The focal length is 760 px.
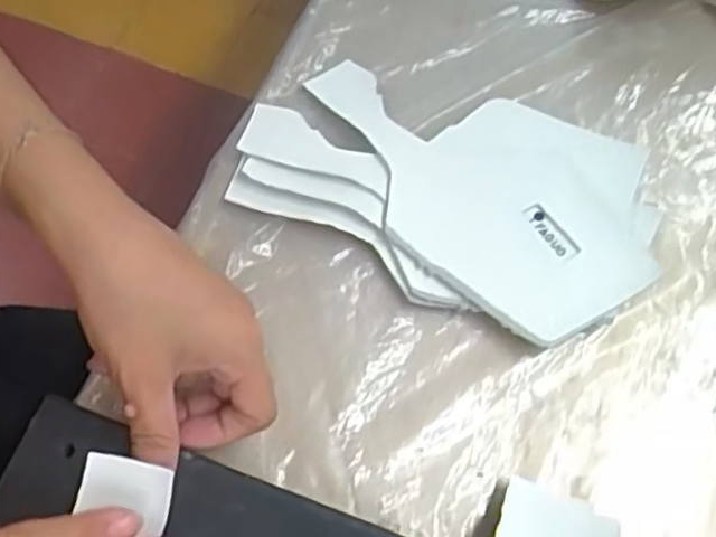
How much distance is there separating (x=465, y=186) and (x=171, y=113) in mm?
1072

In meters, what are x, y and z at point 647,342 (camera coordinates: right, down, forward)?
(0.145, 0.037, 0.389)

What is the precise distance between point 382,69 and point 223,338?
0.715 feet

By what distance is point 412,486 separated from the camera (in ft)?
1.142

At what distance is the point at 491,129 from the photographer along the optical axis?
427 mm

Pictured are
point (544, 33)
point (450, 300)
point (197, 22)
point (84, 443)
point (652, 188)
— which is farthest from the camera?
point (197, 22)

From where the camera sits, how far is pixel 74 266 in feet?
0.956

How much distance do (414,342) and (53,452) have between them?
0.577 ft

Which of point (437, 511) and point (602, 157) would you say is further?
point (602, 157)

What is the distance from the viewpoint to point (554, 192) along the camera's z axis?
0.407 m

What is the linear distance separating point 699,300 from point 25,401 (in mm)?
349

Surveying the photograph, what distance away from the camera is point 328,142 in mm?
422

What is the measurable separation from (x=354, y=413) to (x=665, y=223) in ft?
0.647

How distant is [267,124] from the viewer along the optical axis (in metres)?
0.424

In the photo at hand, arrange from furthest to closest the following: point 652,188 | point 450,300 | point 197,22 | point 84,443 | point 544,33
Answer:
1. point 197,22
2. point 544,33
3. point 652,188
4. point 450,300
5. point 84,443

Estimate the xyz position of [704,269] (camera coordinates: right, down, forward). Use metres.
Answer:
(0.182, 0.000, 0.409)

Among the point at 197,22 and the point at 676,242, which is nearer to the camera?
the point at 676,242

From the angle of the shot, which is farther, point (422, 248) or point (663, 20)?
point (663, 20)

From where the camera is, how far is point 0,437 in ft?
1.210

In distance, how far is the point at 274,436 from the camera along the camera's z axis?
0.357m

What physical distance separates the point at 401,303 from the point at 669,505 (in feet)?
0.502

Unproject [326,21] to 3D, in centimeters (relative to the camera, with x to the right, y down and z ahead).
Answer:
(-2.0, -15.3, 47.1)

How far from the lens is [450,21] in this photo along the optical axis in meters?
0.477
